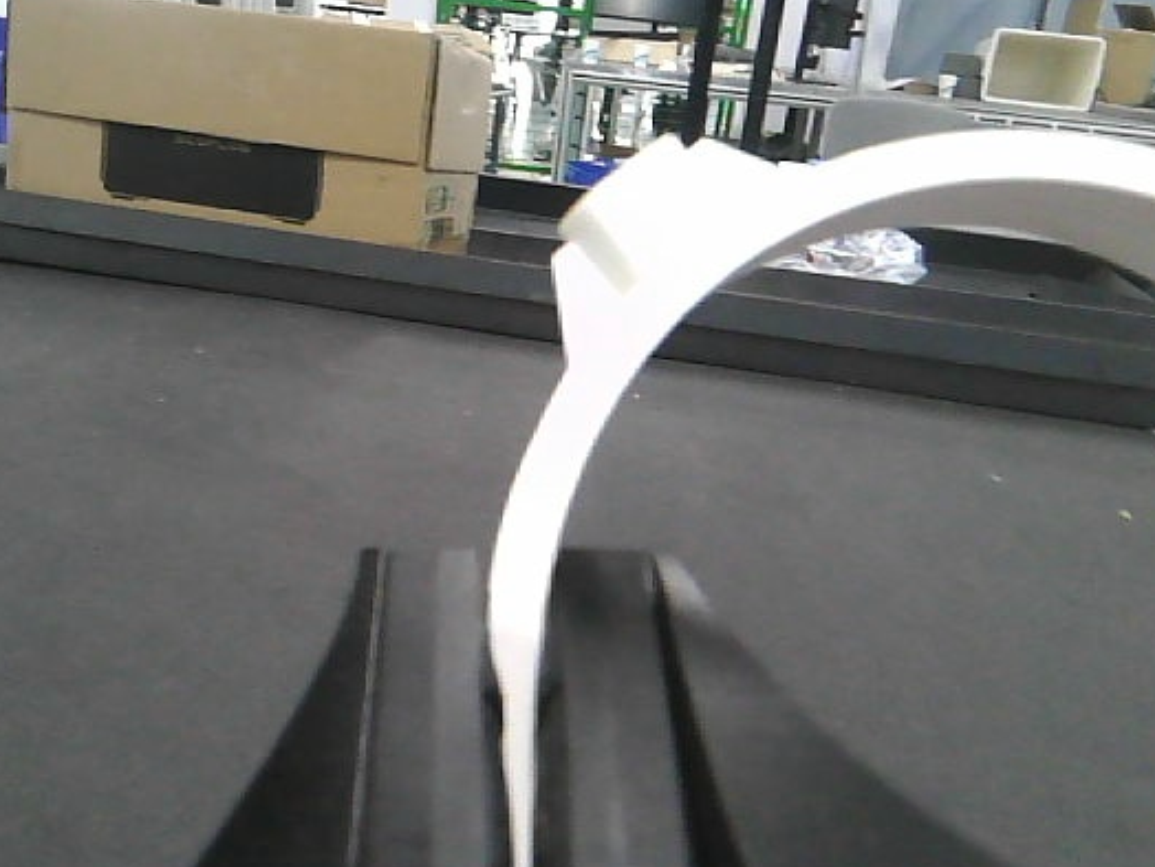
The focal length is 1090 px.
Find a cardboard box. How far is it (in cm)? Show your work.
Pixel: (263, 120)
Edge pixels: (8, 93), (486, 144)
Size in pixels = sqrt((486 - 8)^2 + (144 - 93)^2) = 481 px
True size ≈ 50.9 cm
Distance = focal length * true size / size in pixels = 1090 * 50.9 / 481 = 115.3 cm
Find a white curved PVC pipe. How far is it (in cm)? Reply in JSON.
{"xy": [688, 215], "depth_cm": 11.9}
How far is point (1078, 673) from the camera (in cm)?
64.2
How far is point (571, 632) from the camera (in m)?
0.095
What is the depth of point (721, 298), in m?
1.050
